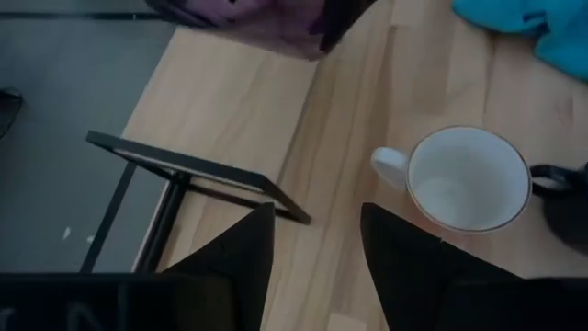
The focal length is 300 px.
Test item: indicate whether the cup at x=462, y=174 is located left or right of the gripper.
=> right
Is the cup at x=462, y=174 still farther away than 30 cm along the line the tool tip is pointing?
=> no
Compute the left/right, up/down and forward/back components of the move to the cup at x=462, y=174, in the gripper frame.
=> right: 12.8 cm, down: 3.3 cm and forward: 13.4 cm
